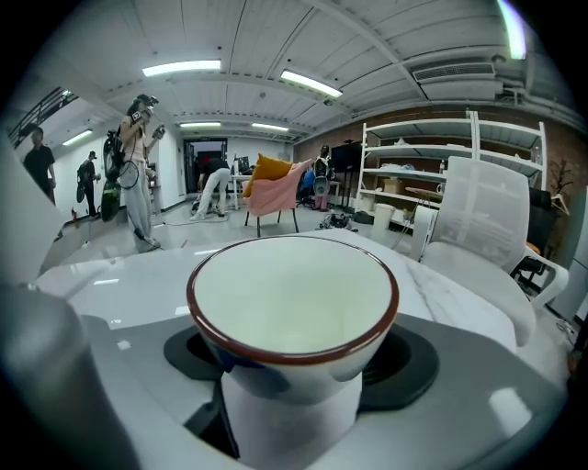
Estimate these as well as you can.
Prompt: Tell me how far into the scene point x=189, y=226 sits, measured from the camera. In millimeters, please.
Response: about 1783 millimeters

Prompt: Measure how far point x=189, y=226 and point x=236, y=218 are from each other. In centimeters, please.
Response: about 76 centimeters

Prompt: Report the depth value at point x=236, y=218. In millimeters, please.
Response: about 2254 millimeters

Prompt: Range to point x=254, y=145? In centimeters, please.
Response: about 498 centimeters

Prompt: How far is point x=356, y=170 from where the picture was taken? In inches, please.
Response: about 113 inches

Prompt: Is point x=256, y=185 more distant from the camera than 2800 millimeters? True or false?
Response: false

